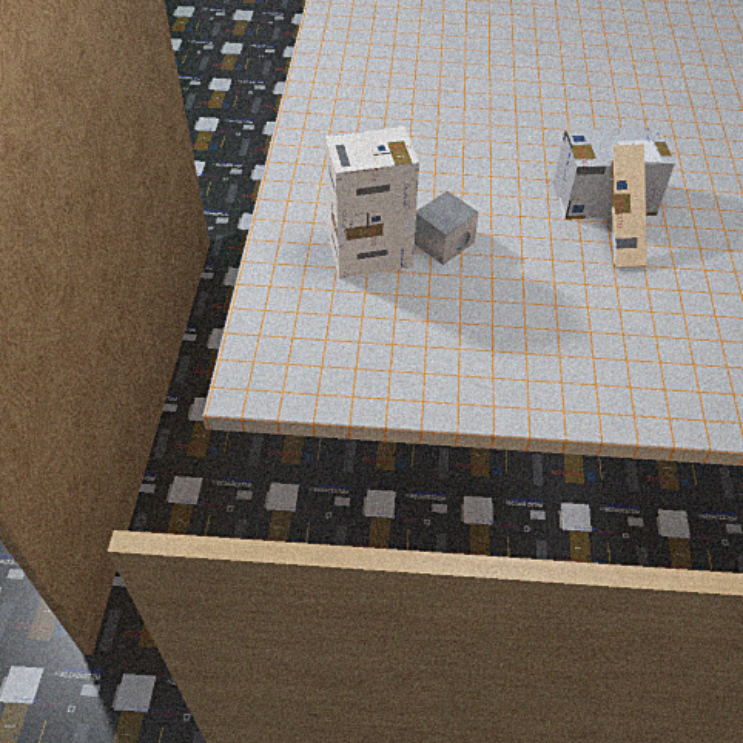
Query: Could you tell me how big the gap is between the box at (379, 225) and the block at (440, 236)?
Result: 1 cm
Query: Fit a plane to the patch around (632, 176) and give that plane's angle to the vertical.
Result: 45°
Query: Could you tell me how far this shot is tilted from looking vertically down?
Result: 37°
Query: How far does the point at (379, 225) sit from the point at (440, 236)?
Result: 9 cm
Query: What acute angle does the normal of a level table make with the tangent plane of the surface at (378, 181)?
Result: 0°
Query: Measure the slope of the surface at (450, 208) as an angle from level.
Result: 0°
